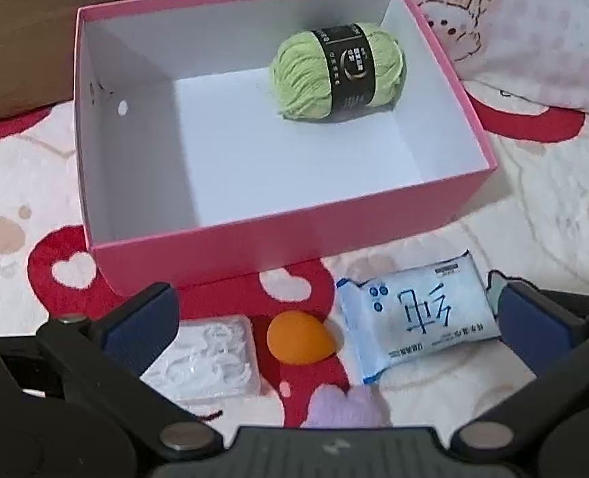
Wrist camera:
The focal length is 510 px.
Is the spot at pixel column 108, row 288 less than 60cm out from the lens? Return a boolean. true
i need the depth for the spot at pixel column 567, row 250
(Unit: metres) Somewhere near 0.454m.
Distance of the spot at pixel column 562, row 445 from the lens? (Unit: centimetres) That's 6.3cm.
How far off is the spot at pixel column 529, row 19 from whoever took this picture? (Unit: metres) It's 0.452m away.
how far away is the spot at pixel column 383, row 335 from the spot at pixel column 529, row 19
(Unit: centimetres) About 35.5cm, straight-line.
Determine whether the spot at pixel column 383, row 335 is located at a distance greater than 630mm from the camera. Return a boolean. false
